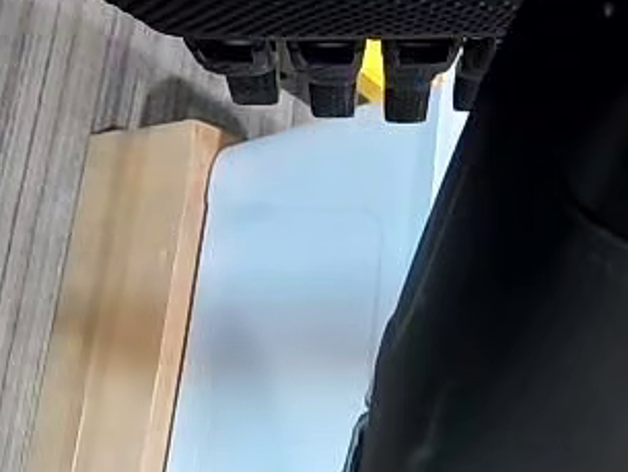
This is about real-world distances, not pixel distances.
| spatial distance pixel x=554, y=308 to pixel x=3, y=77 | 30.7 in |
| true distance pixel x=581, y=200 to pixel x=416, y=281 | 1.0 in |
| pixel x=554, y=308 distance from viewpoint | 2.2 in |
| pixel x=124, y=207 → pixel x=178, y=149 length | 3.7 in |
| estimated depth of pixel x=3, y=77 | 28.3 in |
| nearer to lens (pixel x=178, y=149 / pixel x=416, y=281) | pixel x=416, y=281 |
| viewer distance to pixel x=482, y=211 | 2.3 in |
